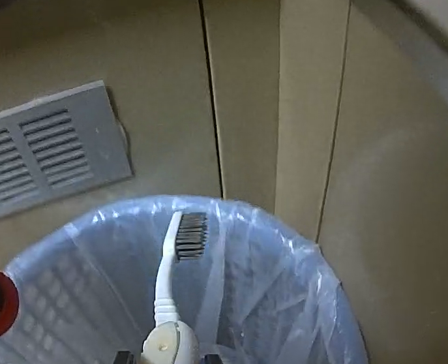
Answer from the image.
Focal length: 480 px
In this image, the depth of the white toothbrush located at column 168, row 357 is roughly 0.125 m.
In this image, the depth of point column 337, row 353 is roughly 0.260 m.
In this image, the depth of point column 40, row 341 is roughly 0.317 m.
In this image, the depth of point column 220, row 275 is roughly 0.350 m.
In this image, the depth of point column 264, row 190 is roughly 0.378 m.
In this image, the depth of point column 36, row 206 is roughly 0.312 m.
